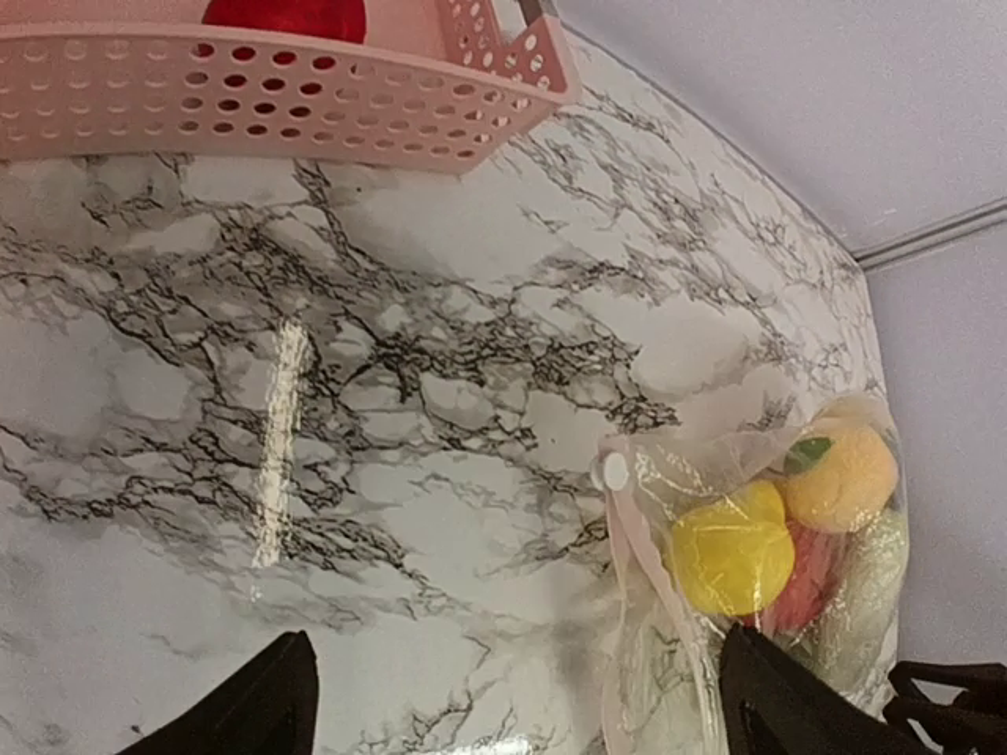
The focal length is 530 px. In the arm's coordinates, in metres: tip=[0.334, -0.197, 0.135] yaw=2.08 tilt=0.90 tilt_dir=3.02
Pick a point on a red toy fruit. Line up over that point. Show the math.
Red toy fruit: pixel (334, 19)
Spot straight below the gripper: (329, 592)
Gap right in the image ~ -0.044 m
Gap up in the image ~ 0.214 m
Image right, in the arm's axes = (cos(yaw), sin(yaw)) = (cos(2.08), sin(2.08)) = (-0.487, 0.873)
Image up, in the arm's axes = (-sin(yaw), cos(yaw)) = (-0.873, -0.487)
Move = gap right * image right + gap up * image up = -0.044 * (-0.487, 0.873) + 0.214 * (-0.873, -0.487) = (-0.165, -0.143) m
Goal = tip + move = (0.334, -0.197) + (-0.165, -0.143) = (0.169, -0.340) m
Length of the move = sqrt((-0.165)**2 + (-0.143)**2) = 0.218 m
Lined up before moving (within 0.02 m)? 0.218 >= 0.02, so no
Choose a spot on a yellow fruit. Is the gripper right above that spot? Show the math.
Yellow fruit: pixel (847, 486)
Spot straight below the gripper: (329, 592)
Gap right in the image ~ 0.257 m
Gap up in the image ~ 0.038 m
Image right, in the arm's axes = (cos(yaw), sin(yaw)) = (cos(2.08), sin(2.08)) = (-0.487, 0.873)
Image up, in the arm's axes = (-sin(yaw), cos(yaw)) = (-0.873, -0.487)
Move = gap right * image right + gap up * image up = 0.257 * (-0.487, 0.873) + 0.038 * (-0.873, -0.487) = (-0.158, 0.206) m
Goal = tip + move = (0.334, -0.197) + (-0.158, 0.206) = (0.176, 0.009) m
Length of the move = sqrt((-0.158)**2 + 0.206**2) = 0.260 m
Lined up (within 0.02 m)? 0.260 >= 0.02, so no
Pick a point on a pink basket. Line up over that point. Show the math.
Pink basket: pixel (103, 77)
Spot straight below the gripper: (329, 592)
Gap right in the image ~ -0.121 m
Gap up in the image ~ 0.164 m
Image right, in the arm's axes = (cos(yaw), sin(yaw)) = (cos(2.08), sin(2.08)) = (-0.487, 0.873)
Image up, in the arm's axes = (-sin(yaw), cos(yaw)) = (-0.873, -0.487)
Move = gap right * image right + gap up * image up = -0.121 * (-0.487, 0.873) + 0.164 * (-0.873, -0.487) = (-0.084, -0.186) m
Goal = tip + move = (0.334, -0.197) + (-0.084, -0.186) = (0.250, -0.383) m
Length of the move = sqrt((-0.084)**2 + (-0.186)**2) = 0.204 m
Lined up before moving (within 0.02 m)? 0.204 >= 0.02, so no
